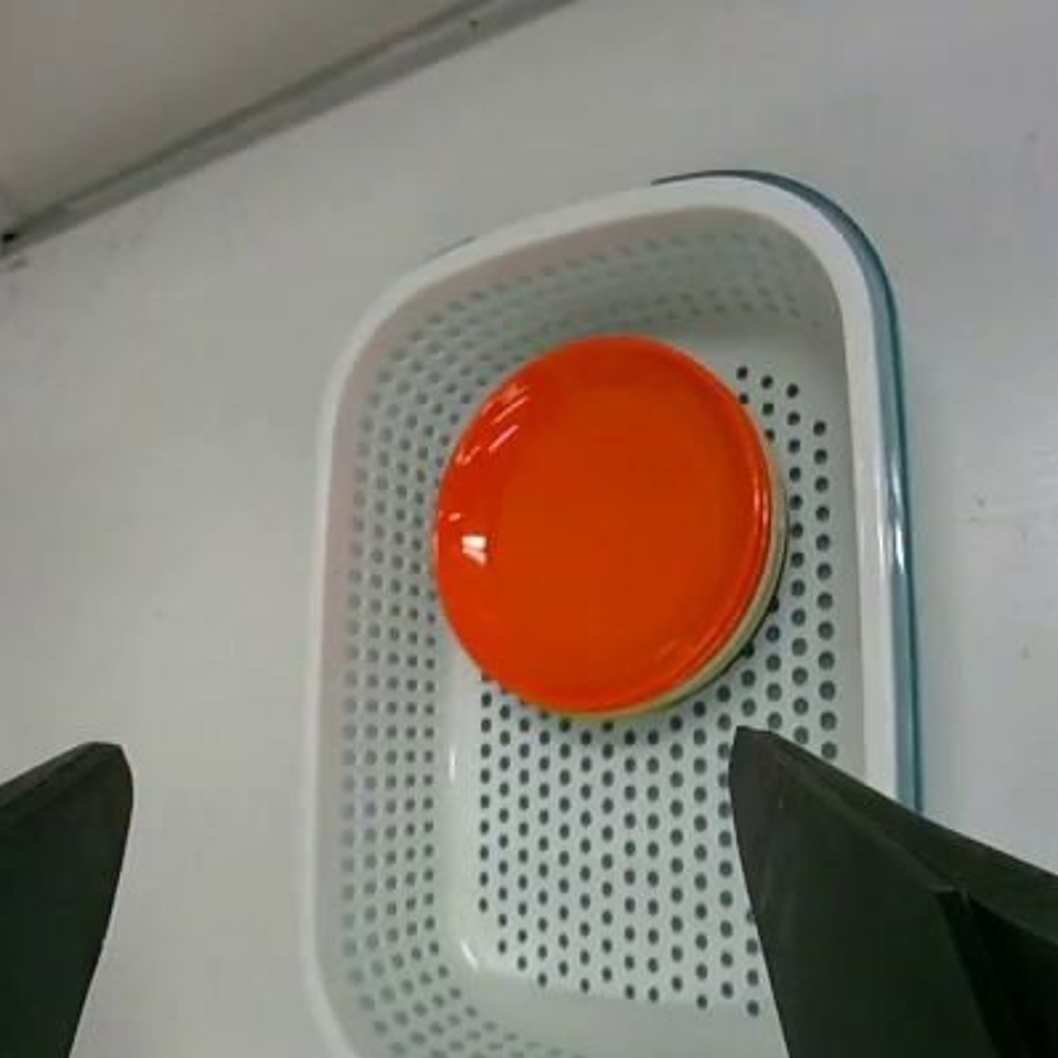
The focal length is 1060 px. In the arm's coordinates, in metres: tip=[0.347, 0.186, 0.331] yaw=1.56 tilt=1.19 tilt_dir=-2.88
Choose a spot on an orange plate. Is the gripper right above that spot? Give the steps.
Orange plate: pixel (604, 498)
Where the gripper would land: (913, 822)
Offset right in the image ≈ -0.095 m
Offset up in the image ≈ 0.134 m
Image right, in the arm's axes = (cos(yaw), sin(yaw)) = (cos(1.56), sin(1.56)) = (0.011, 1.000)
Image up, in the arm's axes = (-sin(yaw), cos(yaw)) = (-1.000, 0.011)
Move = offset right * image right + offset up * image up = -0.095 * (0.011, 1.000) + 0.134 * (-1.000, 0.011) = (-0.135, -0.094) m
New position = tip + move = (0.347, 0.186) + (-0.135, -0.094) = (0.212, 0.092) m
Length of the move = sqrt((-0.135)^2 + (-0.094)^2) = 0.165 m
Lined up (within 0.02 m)? 0.165 >= 0.02, so no
